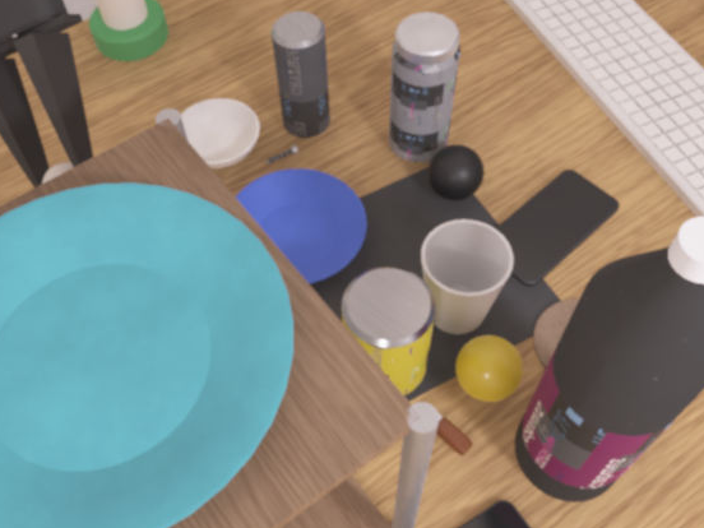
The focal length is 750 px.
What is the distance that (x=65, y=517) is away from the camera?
1.090ft

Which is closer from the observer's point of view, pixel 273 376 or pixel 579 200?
pixel 273 376

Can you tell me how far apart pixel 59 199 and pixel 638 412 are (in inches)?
14.27

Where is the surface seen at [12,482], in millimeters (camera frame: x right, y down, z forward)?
(-160, 103, 346)

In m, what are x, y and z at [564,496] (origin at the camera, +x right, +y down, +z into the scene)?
(0.171, 0.188, 0.605)

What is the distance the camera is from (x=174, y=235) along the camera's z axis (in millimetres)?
418

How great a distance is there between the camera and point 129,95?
2.877ft

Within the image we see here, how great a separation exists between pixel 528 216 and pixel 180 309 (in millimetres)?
456

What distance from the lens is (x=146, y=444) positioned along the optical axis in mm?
360

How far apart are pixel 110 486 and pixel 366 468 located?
0.320 m

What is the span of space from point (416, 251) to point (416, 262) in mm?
12

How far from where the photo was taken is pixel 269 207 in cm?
77.5

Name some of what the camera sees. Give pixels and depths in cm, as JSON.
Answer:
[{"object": "bottle", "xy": [630, 361], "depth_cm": 41.9}, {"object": "phone", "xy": [555, 225], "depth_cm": 75.4}, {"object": "bowl", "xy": [221, 130], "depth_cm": 83.8}, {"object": "plate", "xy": [96, 370], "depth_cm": 38.2}]

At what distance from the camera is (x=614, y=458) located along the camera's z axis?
1.707 feet

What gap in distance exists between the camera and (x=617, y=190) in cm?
78.8

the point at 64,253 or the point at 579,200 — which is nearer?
the point at 64,253

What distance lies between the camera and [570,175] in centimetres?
78.9

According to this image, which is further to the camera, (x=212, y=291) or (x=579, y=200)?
(x=579, y=200)
